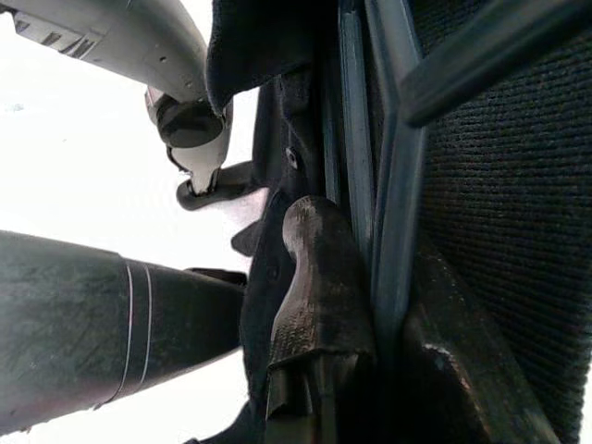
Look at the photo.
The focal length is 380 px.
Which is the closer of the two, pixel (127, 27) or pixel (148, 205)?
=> Pixel (127, 27)
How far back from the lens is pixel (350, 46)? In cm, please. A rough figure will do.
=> Approximately 9 centimetres
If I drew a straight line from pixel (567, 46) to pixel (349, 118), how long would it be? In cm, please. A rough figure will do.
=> Approximately 4 centimetres
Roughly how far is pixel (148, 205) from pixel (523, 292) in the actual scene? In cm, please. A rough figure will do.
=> Approximately 74 centimetres
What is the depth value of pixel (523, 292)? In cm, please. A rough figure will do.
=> Approximately 7 centimetres
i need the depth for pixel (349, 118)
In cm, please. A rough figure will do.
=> Approximately 9 centimetres
